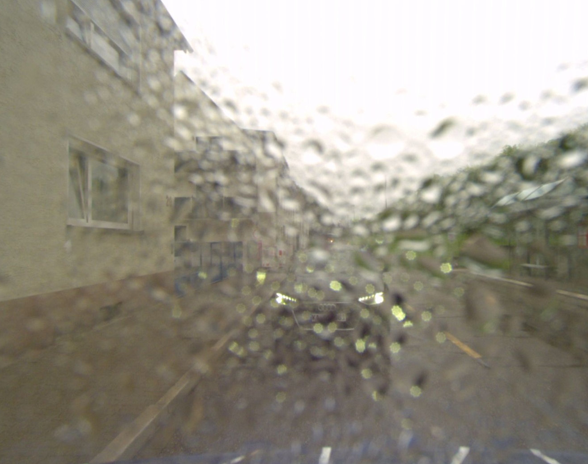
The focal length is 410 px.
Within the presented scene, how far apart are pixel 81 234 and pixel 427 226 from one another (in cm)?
3298

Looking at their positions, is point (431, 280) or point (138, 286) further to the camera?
point (431, 280)

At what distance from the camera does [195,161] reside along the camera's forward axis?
1012 inches

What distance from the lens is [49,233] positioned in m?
5.88

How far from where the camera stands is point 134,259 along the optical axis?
840 cm

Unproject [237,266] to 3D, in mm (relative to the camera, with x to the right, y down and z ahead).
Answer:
(-2452, 1580, 18790)

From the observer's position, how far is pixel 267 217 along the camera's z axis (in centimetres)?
2680

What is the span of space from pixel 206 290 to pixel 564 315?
10384 millimetres

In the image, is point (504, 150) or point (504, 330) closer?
point (504, 330)

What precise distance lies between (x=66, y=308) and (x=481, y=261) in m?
18.2

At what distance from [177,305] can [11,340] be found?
5.50m

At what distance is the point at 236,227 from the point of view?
26.9m

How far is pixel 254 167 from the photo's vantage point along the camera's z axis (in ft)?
84.2

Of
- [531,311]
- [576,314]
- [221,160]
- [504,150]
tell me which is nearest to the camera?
[576,314]

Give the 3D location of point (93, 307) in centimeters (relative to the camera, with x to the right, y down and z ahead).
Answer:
(-320, 123, 686)

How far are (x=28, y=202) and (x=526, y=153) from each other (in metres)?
19.7

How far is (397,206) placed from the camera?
1915 inches

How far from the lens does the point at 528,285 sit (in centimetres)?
1252

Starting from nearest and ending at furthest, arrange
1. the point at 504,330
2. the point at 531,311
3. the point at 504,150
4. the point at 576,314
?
the point at 504,330 < the point at 576,314 < the point at 531,311 < the point at 504,150

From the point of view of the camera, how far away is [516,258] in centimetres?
1666

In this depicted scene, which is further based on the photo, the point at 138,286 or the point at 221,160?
the point at 221,160

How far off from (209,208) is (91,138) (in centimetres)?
1865

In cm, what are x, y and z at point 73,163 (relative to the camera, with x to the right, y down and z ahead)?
(-366, -114, 725)
